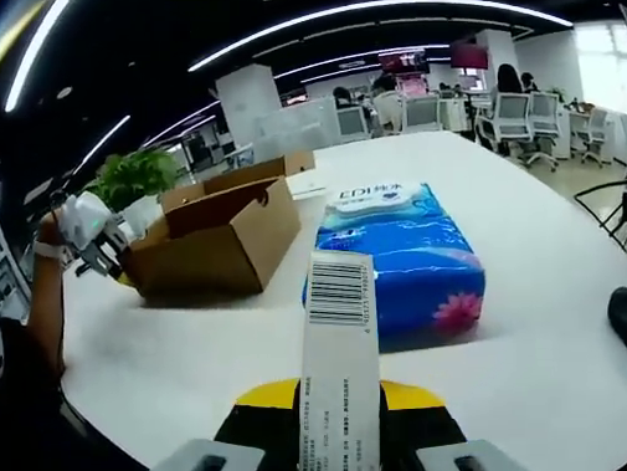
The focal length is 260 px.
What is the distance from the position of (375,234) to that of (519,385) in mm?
172

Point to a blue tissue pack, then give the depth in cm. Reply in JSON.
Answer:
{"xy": [402, 260], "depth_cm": 18.0}

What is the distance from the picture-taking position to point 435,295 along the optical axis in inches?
6.44

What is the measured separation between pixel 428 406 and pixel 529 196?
0.421m

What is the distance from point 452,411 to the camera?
12.1cm

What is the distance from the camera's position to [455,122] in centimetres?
330.2

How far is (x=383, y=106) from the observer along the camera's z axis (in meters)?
2.498

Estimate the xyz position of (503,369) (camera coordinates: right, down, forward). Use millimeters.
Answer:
(134, 91, 130)

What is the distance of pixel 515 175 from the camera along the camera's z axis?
403 millimetres

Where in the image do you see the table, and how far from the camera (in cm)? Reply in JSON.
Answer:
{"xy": [508, 361], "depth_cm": 13.4}

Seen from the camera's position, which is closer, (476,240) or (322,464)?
(322,464)

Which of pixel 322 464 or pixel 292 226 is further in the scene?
pixel 292 226

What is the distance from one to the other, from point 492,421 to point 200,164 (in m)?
6.387

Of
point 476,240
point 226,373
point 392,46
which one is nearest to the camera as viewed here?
point 226,373

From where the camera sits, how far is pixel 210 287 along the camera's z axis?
32.2 cm

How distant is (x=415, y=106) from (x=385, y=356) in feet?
8.568

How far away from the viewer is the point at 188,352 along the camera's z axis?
0.241 metres

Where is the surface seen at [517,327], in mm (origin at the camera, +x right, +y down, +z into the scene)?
(164, 70, 154)

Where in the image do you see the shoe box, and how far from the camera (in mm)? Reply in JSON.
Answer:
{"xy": [216, 241], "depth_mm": 277}

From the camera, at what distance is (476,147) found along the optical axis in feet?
2.065

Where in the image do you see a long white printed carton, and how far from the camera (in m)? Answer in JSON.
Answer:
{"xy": [340, 385], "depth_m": 0.079}
